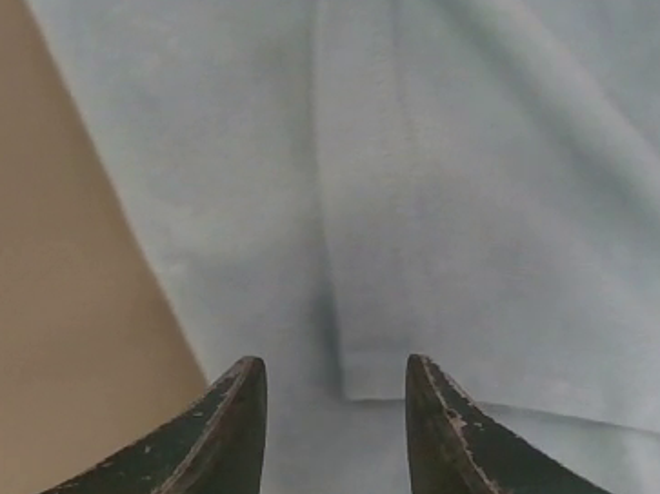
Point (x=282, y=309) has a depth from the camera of 176 mm.
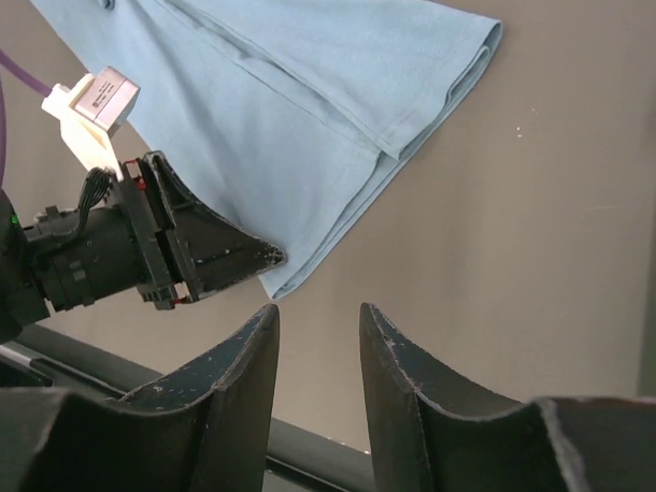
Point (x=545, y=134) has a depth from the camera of 274 mm.
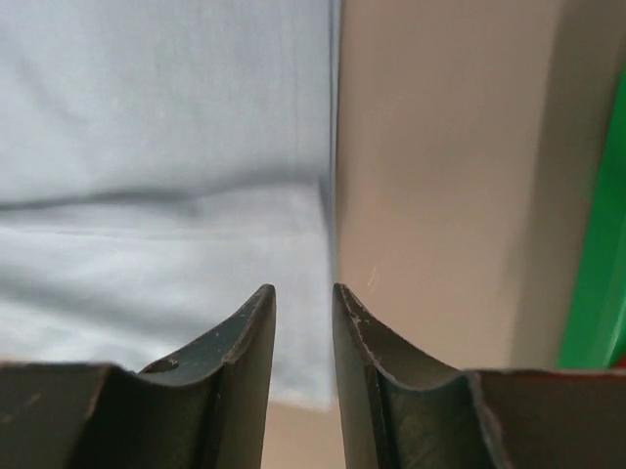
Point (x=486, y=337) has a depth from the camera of 226 mm.
